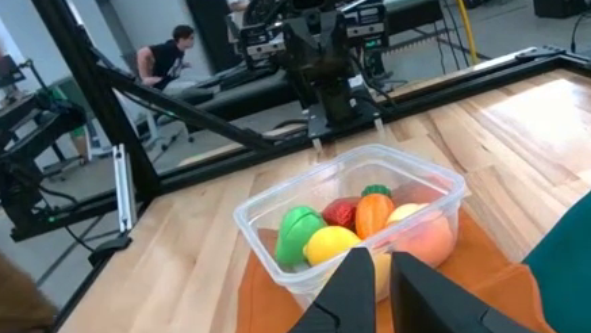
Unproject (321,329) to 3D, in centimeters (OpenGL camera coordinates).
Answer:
(0.4, -2.5, -6.5)

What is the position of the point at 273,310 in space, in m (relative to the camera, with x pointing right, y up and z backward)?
(-0.018, -0.125, -0.374)

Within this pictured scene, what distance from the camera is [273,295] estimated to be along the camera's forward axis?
395 mm

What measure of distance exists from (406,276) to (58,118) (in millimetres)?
816

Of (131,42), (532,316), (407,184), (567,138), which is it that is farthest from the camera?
(131,42)

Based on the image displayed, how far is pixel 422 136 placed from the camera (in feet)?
2.063

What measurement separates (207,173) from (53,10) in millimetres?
330

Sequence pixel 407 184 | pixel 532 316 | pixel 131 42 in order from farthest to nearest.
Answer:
pixel 131 42, pixel 407 184, pixel 532 316

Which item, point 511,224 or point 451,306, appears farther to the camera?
point 511,224

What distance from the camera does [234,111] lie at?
1.103 m

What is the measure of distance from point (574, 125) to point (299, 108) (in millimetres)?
694

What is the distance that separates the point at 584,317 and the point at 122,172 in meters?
0.682

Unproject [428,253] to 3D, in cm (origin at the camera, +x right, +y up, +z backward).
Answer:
(10.2, -6.7, -32.7)

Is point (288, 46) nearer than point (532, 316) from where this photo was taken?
No

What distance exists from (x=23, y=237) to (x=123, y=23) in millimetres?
4069

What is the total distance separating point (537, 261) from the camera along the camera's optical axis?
1.004ft

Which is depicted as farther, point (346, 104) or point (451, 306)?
point (346, 104)

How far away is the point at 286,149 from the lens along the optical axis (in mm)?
762

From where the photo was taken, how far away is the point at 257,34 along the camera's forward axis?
1.801ft

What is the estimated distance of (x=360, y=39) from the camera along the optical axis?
0.556 m

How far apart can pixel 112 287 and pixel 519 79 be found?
682 mm

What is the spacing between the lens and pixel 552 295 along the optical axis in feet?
0.902

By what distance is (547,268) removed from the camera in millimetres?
297
